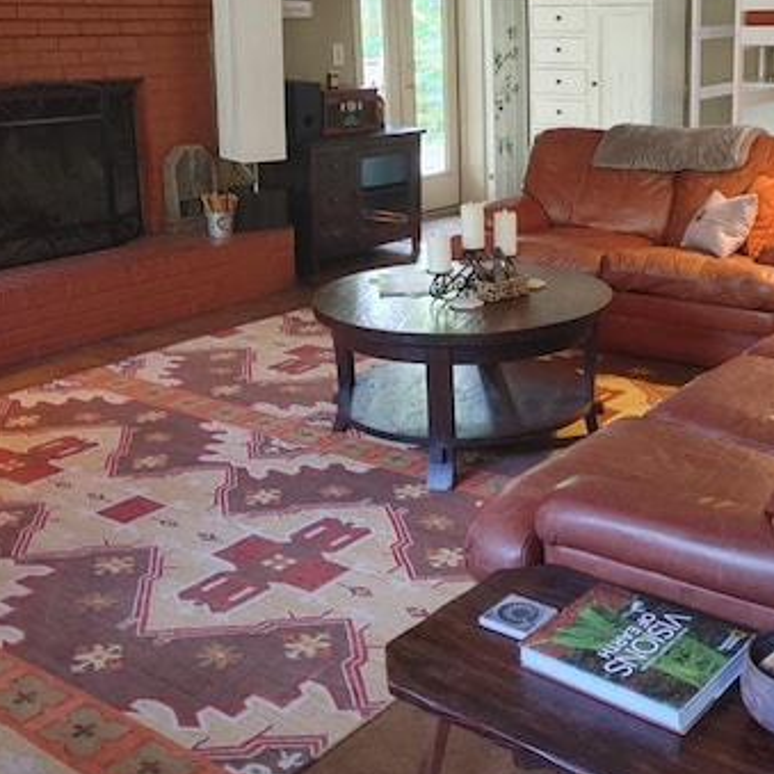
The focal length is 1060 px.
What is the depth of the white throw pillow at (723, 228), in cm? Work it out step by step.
Endpoints: (744, 193), (716, 257)
True span ≈ 26.8 cm
Span in pixels = √((744 - 716)² + (257 - 193)²) = 70 px
Depth = focal length × true span / span in pixels = 1060 × 26.8 / 70 = 405.8 cm
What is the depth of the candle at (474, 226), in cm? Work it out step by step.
Endpoints: (472, 201), (473, 250)
True span ≈ 16.0 cm
Span in pixels = √((473 - 472)² + (250 - 201)²) = 49 px
Depth = focal length × true span / span in pixels = 1060 × 16.0 / 49 = 346.1 cm
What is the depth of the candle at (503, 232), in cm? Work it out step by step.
Endpoints: (505, 208), (505, 256)
True span ≈ 15.7 cm
Span in pixels = 256 - 208 = 48 px
Depth = focal length × true span / span in pixels = 1060 × 15.7 / 48 = 346.7 cm
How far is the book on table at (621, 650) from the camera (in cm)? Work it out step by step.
Endpoints: (553, 615), (729, 689)
True span ≈ 25.8 cm
Span in pixels = √((729 - 553)² + (689 - 615)²) = 191 px
Depth = focal length × true span / span in pixels = 1060 × 25.8 / 191 = 143.2 cm
